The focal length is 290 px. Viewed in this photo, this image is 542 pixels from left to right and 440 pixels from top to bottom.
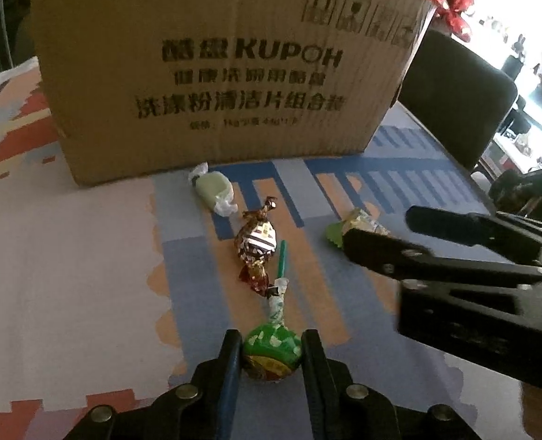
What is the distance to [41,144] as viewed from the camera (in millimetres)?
198

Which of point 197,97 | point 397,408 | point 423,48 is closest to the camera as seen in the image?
point 397,408

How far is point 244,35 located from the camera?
0.129 meters

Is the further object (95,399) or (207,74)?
(207,74)

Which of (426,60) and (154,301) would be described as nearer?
(154,301)

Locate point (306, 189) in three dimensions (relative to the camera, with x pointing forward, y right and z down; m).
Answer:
(0.203, 0.025, -0.022)

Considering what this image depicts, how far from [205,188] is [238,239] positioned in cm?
4.4

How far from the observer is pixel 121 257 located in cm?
14.5

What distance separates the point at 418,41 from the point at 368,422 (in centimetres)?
21.6

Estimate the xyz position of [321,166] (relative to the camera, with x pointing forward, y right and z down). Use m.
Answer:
(0.223, 0.040, -0.043)

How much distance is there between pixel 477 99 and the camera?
19.50 inches

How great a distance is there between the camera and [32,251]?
0.442 ft

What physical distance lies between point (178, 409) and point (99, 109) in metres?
0.151

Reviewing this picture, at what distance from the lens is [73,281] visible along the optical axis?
5.11 inches

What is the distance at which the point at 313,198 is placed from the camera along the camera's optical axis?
7.82 inches

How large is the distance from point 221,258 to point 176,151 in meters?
0.079

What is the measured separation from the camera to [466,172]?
280 millimetres
